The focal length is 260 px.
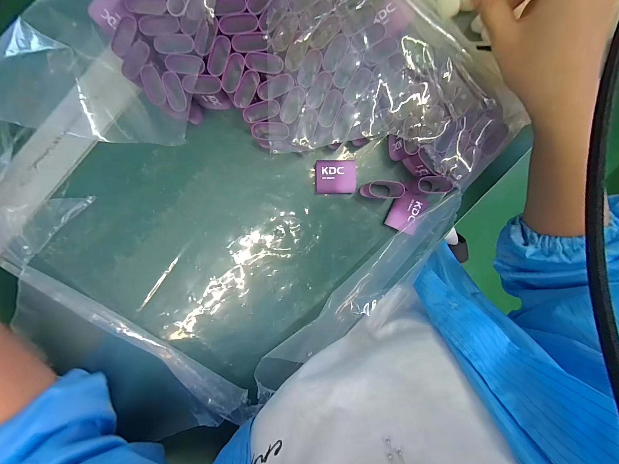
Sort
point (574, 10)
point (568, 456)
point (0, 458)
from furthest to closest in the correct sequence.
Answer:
point (0, 458) → point (574, 10) → point (568, 456)

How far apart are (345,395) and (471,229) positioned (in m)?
0.747

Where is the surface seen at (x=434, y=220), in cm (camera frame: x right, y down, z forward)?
(13.0, -1.2, 27.5)

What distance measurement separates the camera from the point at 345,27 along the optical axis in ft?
0.769

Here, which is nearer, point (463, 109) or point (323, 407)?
point (323, 407)

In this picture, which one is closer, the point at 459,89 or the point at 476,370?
the point at 476,370

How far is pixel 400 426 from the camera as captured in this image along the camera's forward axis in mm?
179

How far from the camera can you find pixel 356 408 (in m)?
0.198

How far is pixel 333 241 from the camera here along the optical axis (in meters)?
0.307

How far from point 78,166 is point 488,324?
428mm

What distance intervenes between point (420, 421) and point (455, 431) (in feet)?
0.068

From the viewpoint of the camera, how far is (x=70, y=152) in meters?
0.280

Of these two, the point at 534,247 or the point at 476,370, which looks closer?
the point at 476,370

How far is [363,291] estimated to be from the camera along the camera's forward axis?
298 millimetres

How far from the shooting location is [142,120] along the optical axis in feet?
0.834

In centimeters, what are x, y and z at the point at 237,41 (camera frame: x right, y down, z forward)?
(-6.4, -17.0, 23.4)

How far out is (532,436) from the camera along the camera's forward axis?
14.4 cm

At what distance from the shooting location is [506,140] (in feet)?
0.836

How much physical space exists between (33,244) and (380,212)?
355mm

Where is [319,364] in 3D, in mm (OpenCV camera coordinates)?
(10, 128, 252)

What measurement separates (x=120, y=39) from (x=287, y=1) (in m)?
0.150

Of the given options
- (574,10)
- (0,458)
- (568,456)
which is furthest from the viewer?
(0,458)
